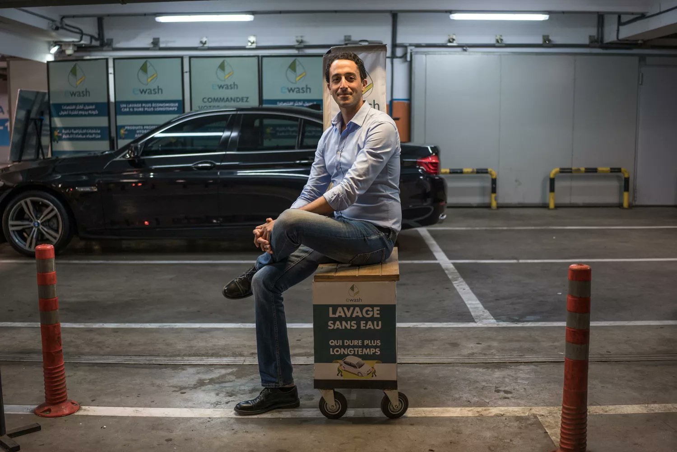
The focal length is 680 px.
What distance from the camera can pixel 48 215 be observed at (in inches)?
295

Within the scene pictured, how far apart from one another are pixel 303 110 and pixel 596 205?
7056 mm

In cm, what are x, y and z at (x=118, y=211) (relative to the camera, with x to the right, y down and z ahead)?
(-240, -16, 741)

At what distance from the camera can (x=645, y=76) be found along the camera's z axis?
1225cm

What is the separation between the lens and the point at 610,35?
12.0m

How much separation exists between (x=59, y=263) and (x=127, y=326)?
2.78 metres

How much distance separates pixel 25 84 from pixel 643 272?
1249cm

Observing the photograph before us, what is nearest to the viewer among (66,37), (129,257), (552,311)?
(552,311)

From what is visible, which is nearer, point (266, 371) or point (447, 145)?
point (266, 371)

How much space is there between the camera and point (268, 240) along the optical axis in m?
3.24

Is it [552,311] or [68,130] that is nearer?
[552,311]

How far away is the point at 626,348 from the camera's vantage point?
4.39 m

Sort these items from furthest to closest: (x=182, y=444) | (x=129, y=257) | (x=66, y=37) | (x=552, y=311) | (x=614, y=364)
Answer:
1. (x=66, y=37)
2. (x=129, y=257)
3. (x=552, y=311)
4. (x=614, y=364)
5. (x=182, y=444)

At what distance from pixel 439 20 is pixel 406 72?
3.54 feet

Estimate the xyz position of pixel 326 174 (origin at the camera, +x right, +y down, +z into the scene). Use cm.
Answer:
(-6, -28, 364)

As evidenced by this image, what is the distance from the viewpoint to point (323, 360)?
10.8 ft

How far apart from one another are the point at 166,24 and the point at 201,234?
6.31 m

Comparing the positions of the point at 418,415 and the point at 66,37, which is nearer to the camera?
the point at 418,415

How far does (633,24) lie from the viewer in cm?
1134

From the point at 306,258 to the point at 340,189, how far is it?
44 centimetres

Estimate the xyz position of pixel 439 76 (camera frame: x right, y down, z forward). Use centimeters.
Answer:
(179, -265, 1204)

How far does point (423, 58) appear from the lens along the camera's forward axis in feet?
39.4

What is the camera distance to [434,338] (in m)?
4.64
